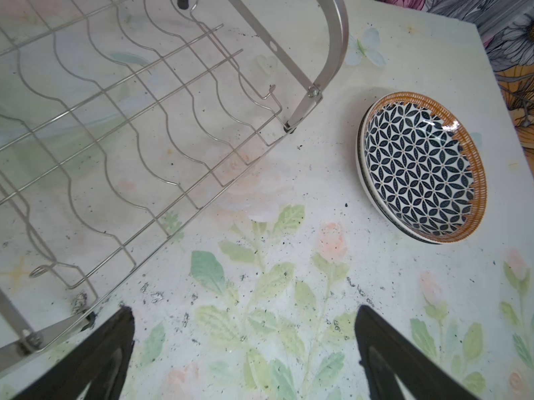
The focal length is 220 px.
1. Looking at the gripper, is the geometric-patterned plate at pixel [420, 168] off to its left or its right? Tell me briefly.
Right, I think.
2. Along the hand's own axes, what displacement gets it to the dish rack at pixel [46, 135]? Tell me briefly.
About 21.6 centimetres left, 3.2 centimetres up and 17.9 centimetres forward.
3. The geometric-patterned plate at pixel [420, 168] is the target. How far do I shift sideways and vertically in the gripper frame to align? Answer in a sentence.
It's 26.3 centimetres right and 3.4 centimetres down in the gripper's frame.
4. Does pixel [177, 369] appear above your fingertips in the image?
No.
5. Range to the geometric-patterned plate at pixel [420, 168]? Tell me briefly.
Estimated at 34.1 centimetres.
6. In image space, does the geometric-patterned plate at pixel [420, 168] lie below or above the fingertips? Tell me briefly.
In the photo, the geometric-patterned plate at pixel [420, 168] is above the fingertips.
